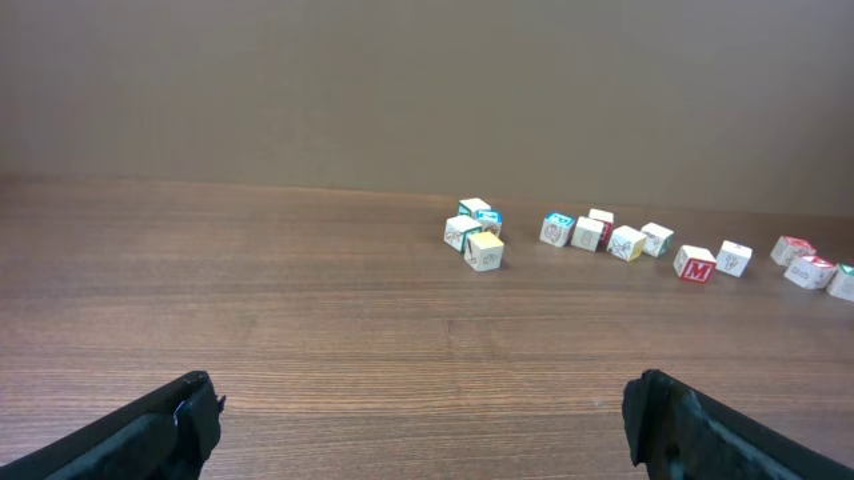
**Question:** Report the depth value at the red-lettered cube at pixel (x=695, y=262).
**Answer:** 489 millimetres.

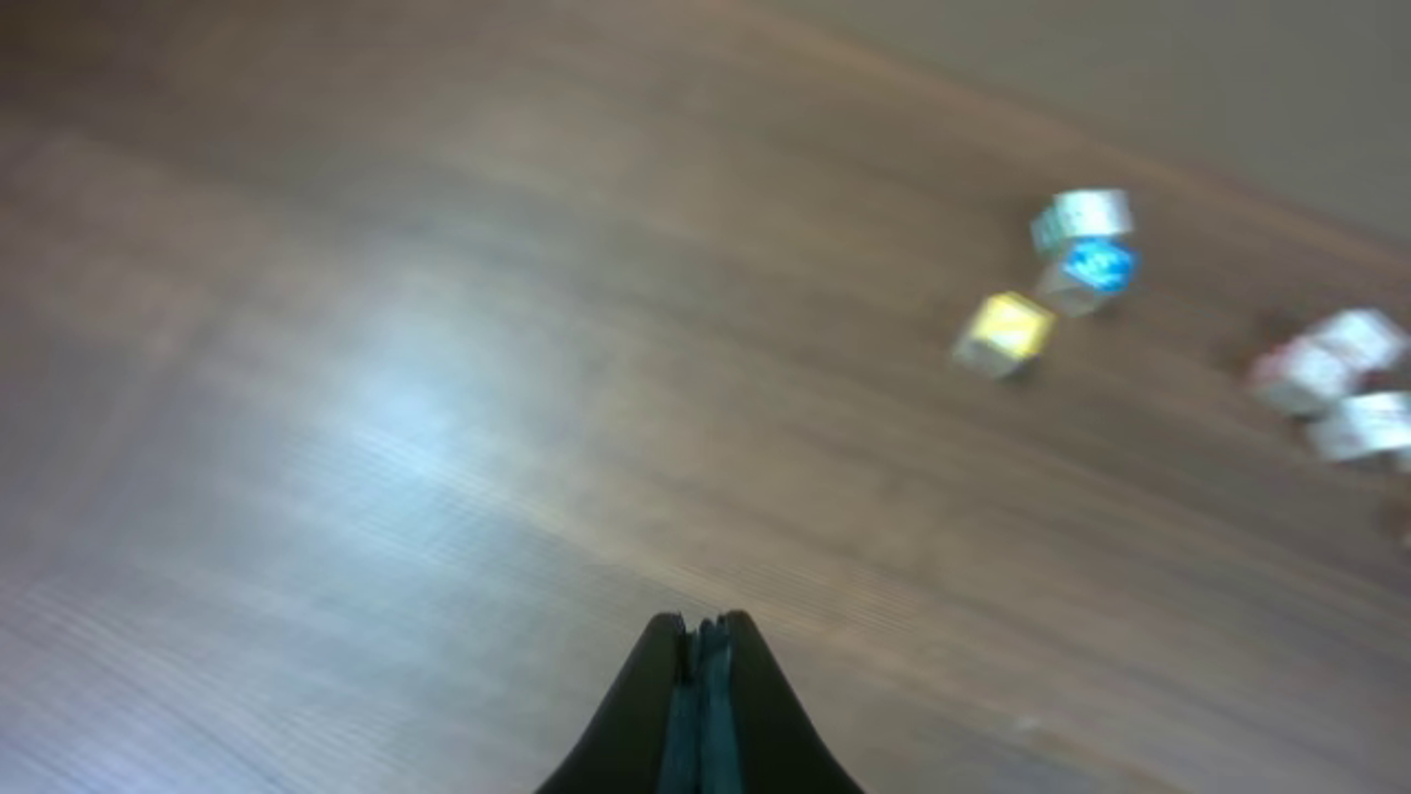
**Question:** Report the depth value at the cream cube at pixel (x=1006, y=334).
**Answer:** 391 millimetres.

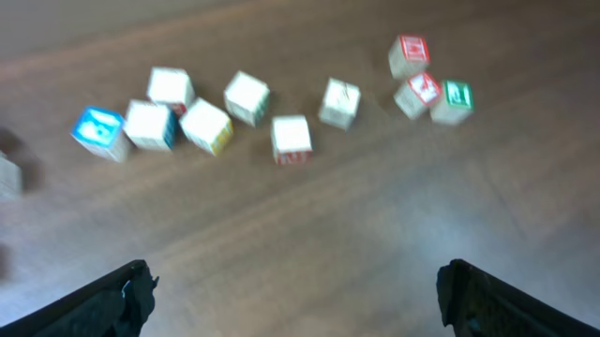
**Question:** Report the depth value at the red-lettered cube at pixel (x=291, y=134).
**Answer:** 270 millimetres.

